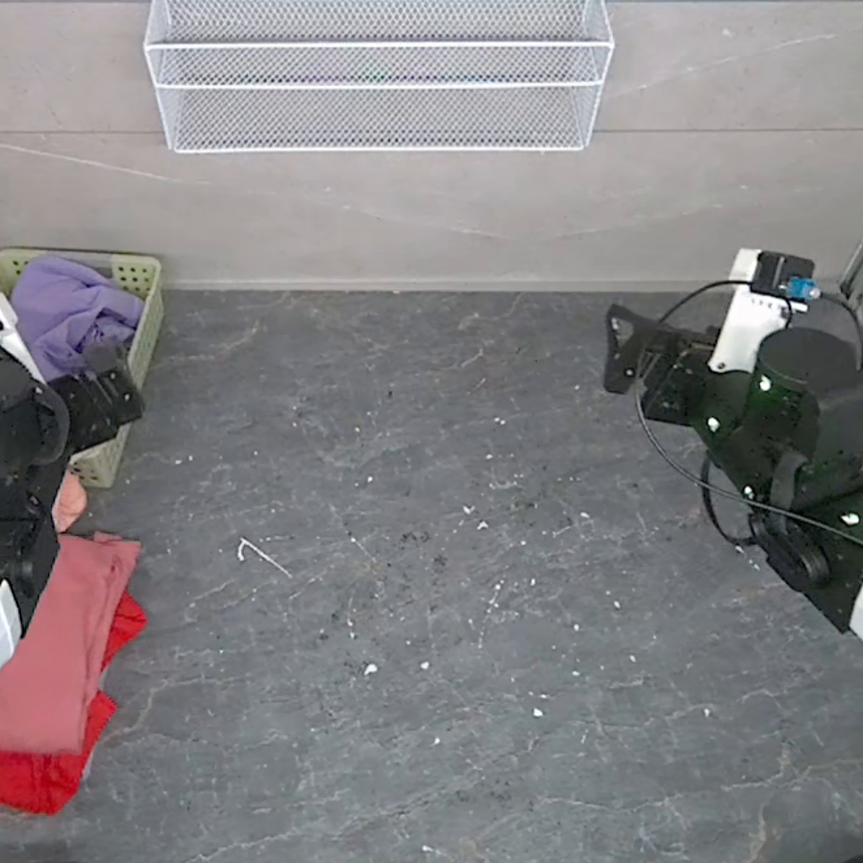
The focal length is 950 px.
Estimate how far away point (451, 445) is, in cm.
108.1
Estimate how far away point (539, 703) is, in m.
0.90
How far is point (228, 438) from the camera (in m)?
1.08
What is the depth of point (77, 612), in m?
0.88
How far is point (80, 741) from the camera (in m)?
0.82
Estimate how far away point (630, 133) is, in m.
1.08
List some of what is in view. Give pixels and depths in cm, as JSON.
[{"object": "white wire mesh basket", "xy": [240, 76], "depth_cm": 95.3}]
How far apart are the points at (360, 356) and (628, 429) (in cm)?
32.8
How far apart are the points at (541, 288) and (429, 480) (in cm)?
33.4
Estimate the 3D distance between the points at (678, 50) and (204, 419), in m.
0.66
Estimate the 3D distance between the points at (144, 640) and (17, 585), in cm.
36.9
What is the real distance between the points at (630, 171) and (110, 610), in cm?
74.7
